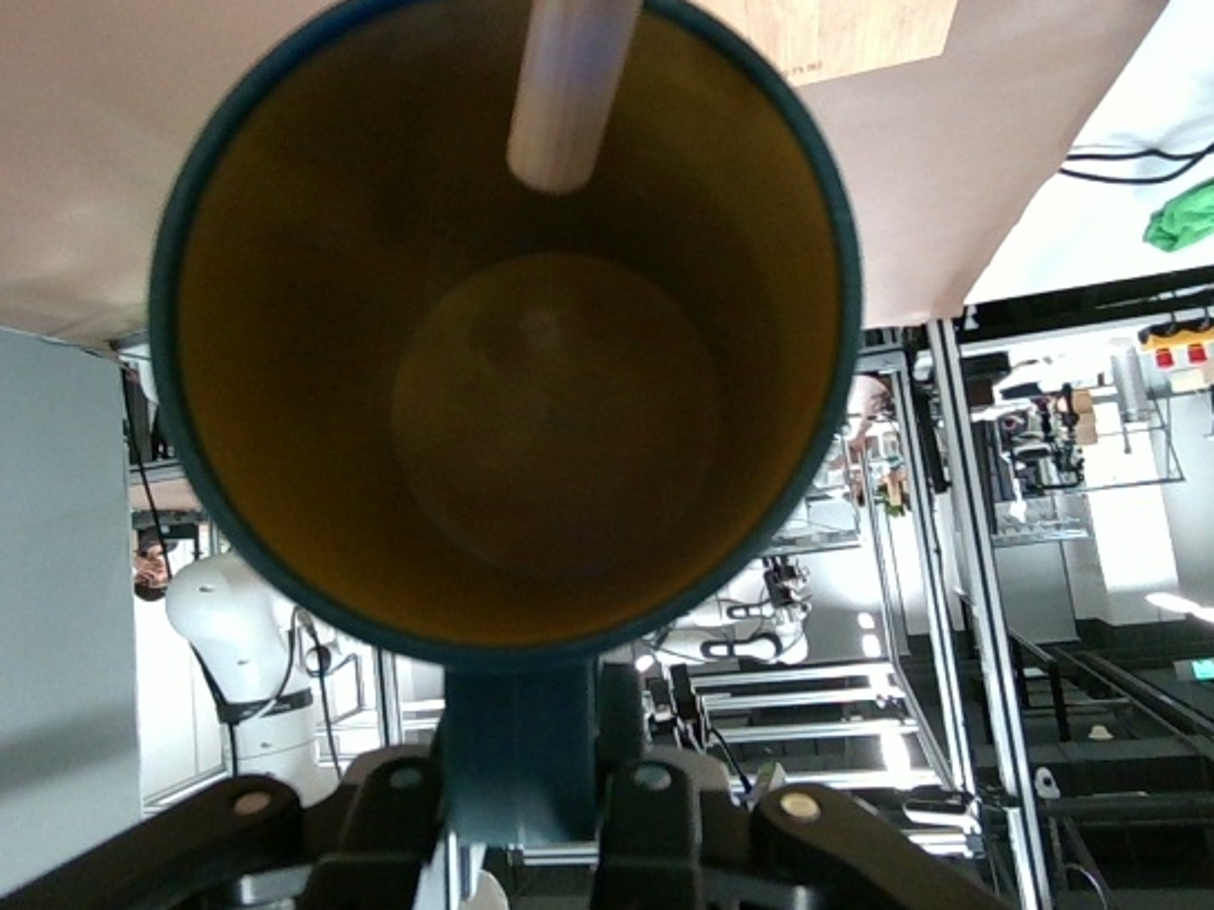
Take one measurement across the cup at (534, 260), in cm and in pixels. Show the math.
True size ≈ 8.2 cm
Edge pixels: (316, 611), (692, 7)
Size in pixels = √((692 − 316)² + (611 − 7)²) = 711 px
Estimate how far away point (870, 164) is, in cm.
82.6
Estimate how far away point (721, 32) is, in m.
0.102
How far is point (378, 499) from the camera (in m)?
0.145
